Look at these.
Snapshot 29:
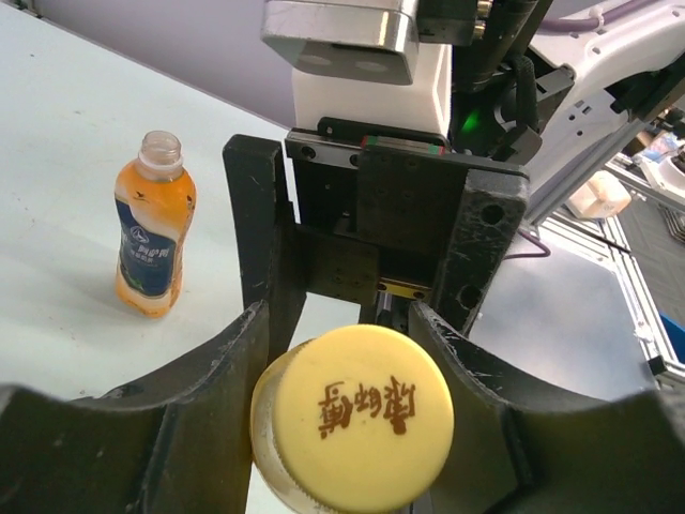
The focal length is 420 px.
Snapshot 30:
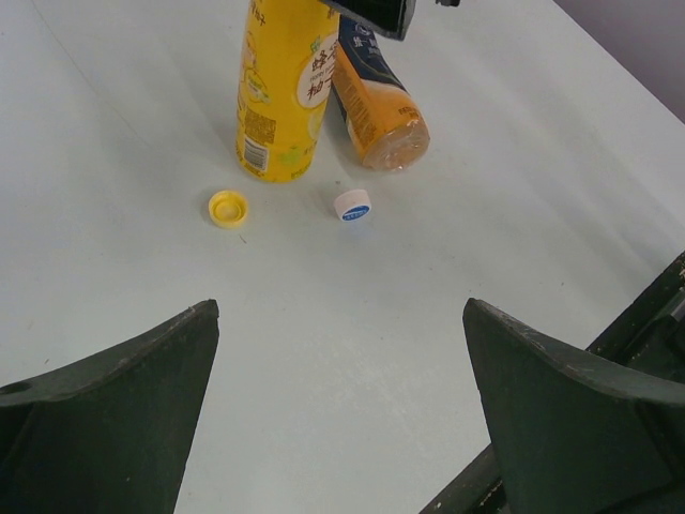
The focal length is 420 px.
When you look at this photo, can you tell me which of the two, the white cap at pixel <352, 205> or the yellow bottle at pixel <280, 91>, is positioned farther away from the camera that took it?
Looks like the white cap.
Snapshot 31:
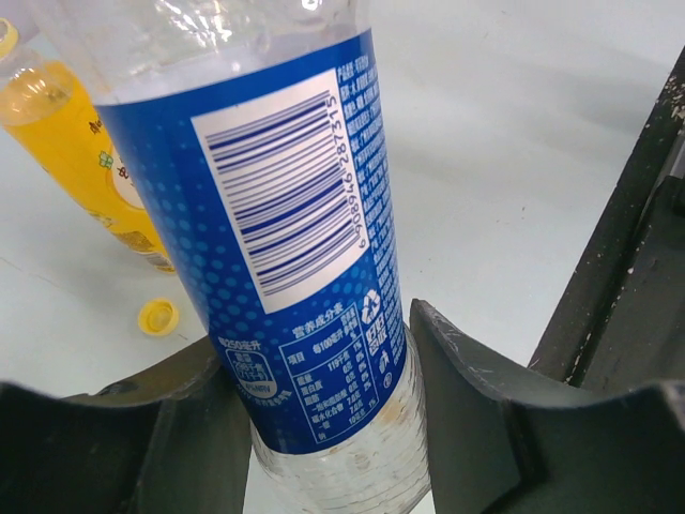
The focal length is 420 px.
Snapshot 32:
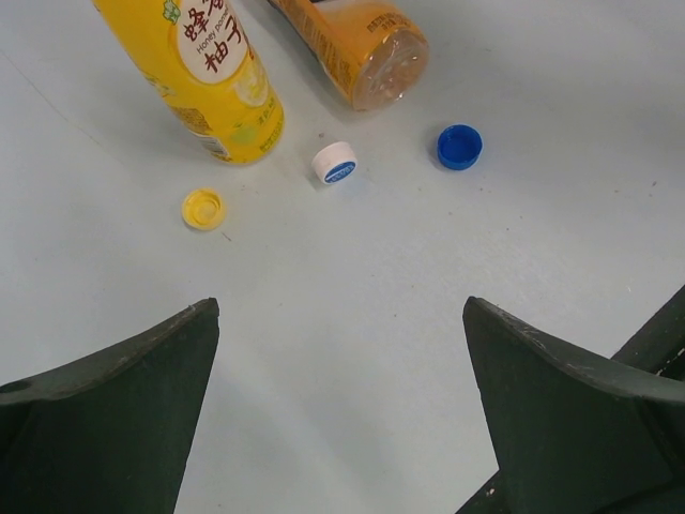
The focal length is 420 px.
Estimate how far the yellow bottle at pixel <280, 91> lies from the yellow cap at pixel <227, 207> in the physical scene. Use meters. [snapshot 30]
0.108 meters
